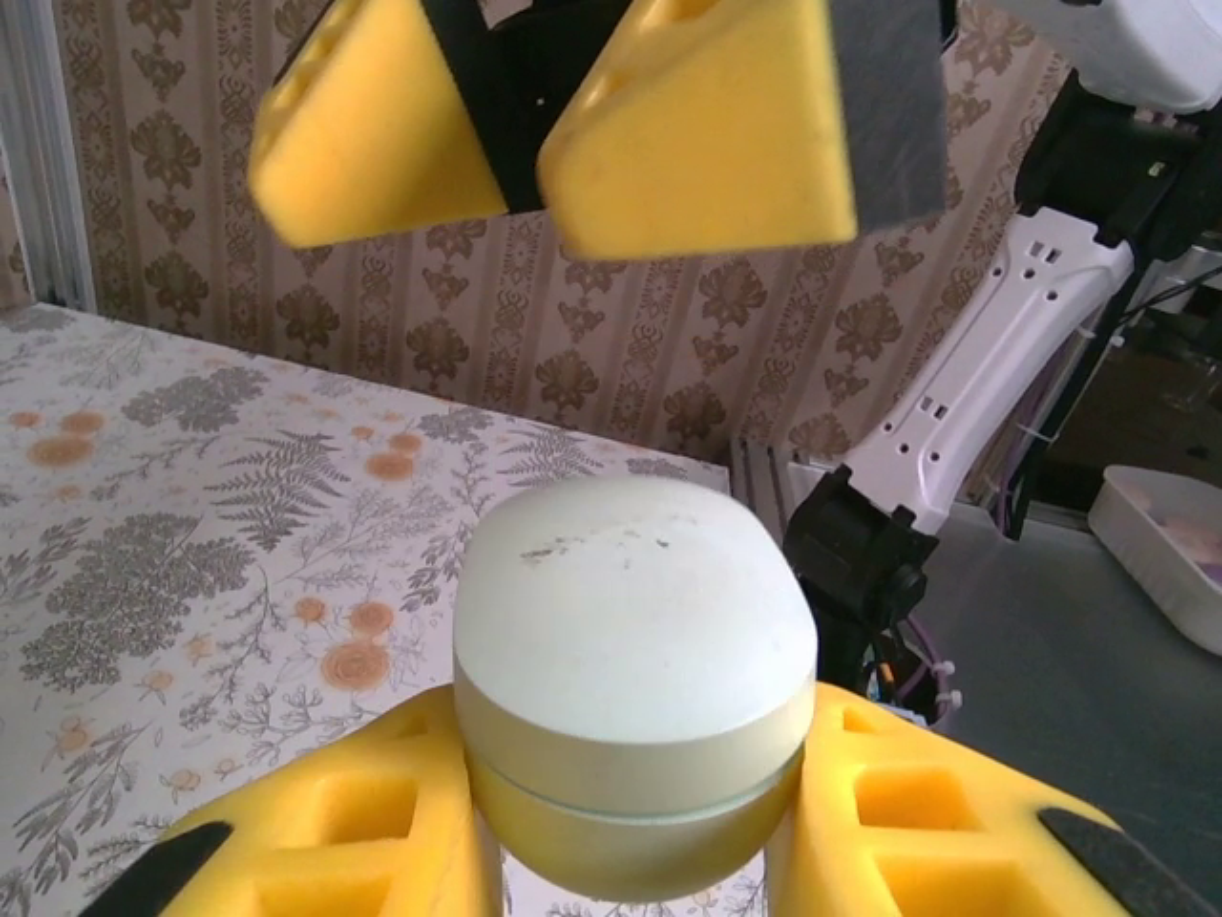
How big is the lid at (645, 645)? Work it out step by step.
Actual size ≈ 3.7 cm
Edges: (455, 645), (816, 645)
Apparent size = 816 - 455 = 361 px
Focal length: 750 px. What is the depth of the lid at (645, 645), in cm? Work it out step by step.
Depth = focal length · actual size / apparent size = 750 · 3.7 / 361 = 7.7 cm
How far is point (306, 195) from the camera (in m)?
0.148
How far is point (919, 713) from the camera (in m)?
0.534
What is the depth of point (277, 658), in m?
0.447
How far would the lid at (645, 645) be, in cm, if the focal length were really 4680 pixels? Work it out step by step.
Depth = focal length · actual size / apparent size = 4680 · 3.7 / 361 = 48.0 cm
